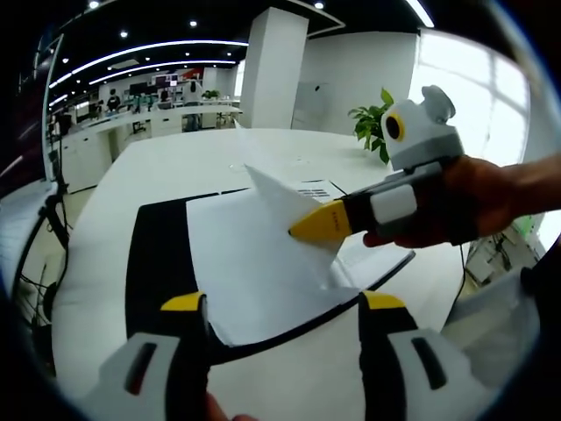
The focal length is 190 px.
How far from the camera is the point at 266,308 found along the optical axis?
0.194 metres

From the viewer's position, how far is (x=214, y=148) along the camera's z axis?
0.647m

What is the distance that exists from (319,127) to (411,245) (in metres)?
3.363

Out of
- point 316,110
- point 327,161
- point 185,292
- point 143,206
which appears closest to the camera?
point 185,292

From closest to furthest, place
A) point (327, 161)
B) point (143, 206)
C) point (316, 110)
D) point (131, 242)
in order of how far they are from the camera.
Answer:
point (131, 242)
point (143, 206)
point (327, 161)
point (316, 110)

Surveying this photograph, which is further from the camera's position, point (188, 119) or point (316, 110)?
point (188, 119)

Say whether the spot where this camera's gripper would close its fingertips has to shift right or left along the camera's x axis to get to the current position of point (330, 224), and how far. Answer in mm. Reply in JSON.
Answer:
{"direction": "right", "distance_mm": 32}

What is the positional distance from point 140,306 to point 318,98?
3552mm

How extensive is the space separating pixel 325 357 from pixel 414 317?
0.506 ft

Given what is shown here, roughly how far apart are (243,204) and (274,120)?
2867 millimetres

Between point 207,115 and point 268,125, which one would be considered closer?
point 268,125

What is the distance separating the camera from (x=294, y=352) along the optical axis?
6.18 inches

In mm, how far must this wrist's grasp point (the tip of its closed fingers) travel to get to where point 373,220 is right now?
81

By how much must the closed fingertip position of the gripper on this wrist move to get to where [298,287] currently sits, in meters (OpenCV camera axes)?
(0.016, 0.039, 0.106)

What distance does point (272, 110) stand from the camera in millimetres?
2664

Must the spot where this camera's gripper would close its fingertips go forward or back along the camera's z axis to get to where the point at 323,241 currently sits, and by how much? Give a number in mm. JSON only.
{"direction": "forward", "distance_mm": 27}

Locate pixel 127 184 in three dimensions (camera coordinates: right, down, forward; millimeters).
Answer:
(-427, -72, 372)

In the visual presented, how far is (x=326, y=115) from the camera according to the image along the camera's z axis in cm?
285.7

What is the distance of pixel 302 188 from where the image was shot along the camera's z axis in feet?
1.448

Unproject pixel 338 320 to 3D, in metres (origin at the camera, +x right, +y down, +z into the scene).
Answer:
(0.069, 0.136, 0.193)

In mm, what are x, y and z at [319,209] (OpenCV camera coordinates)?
(27, -1, 135)

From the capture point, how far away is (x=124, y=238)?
0.771ft

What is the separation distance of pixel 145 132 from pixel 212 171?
5.418m

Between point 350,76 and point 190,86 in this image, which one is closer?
point 350,76

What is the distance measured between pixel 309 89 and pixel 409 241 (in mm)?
3665

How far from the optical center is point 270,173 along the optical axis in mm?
511

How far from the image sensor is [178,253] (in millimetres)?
240
